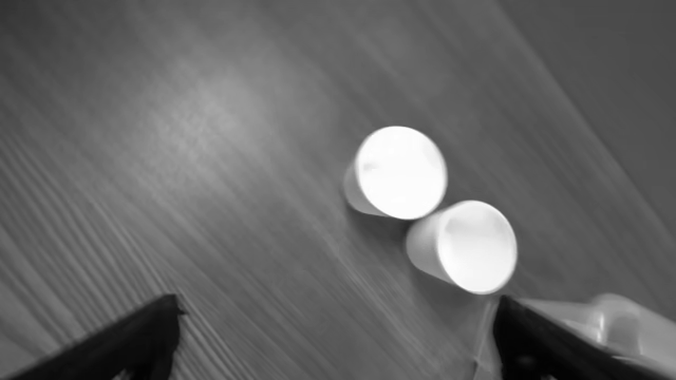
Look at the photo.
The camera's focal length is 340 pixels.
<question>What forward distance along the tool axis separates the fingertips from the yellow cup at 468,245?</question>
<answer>Roughly 20.9 centimetres.</answer>
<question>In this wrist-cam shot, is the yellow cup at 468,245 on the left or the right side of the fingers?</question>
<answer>Right.</answer>
